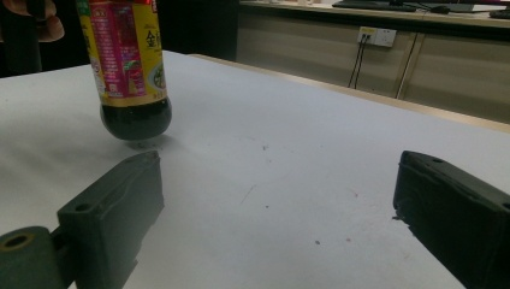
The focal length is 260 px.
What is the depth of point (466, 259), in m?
0.067
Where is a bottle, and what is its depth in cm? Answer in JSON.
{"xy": [126, 59], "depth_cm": 22.2}
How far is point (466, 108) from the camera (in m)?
1.233
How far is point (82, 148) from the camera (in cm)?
27.0
